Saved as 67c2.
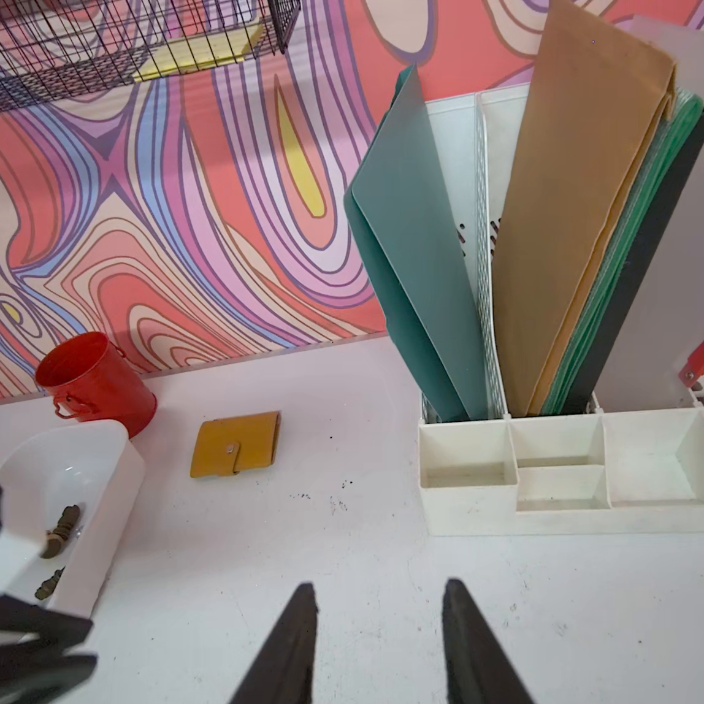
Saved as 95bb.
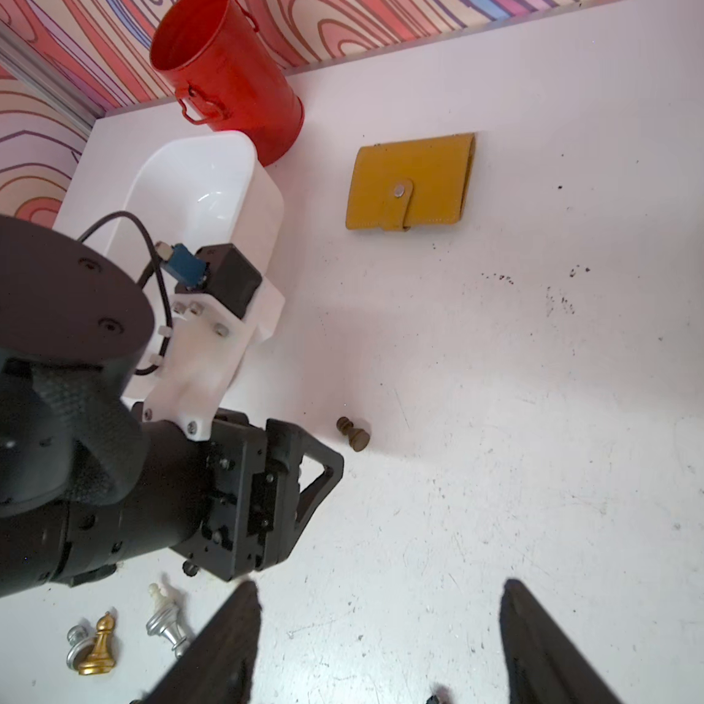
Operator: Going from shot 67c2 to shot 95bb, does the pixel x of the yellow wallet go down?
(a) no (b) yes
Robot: (a)
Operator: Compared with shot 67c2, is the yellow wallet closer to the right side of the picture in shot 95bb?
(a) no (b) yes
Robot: (b)
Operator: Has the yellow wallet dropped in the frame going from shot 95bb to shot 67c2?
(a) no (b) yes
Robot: (b)
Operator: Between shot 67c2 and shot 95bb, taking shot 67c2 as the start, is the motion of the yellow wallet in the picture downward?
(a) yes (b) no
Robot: (b)
